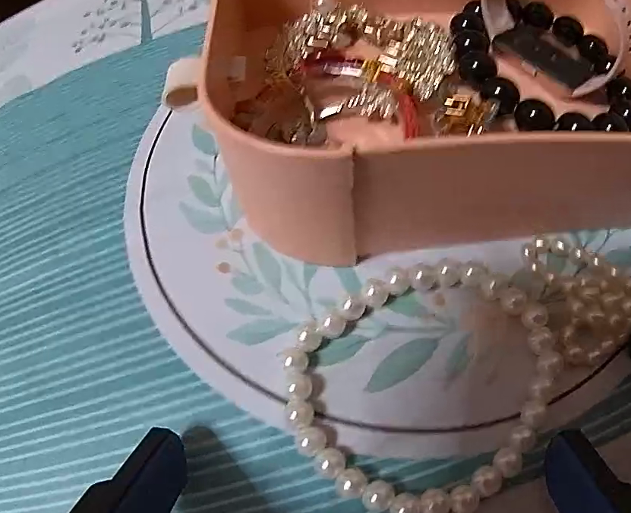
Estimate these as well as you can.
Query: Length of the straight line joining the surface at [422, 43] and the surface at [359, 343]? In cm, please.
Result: ~12 cm
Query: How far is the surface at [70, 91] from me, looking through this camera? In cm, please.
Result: It's 20 cm away.
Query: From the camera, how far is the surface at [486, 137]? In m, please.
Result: Approximately 0.10 m.
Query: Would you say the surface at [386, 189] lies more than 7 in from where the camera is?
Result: nope
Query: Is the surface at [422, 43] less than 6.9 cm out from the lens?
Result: nope
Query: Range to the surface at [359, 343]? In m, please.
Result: 0.13 m or so.
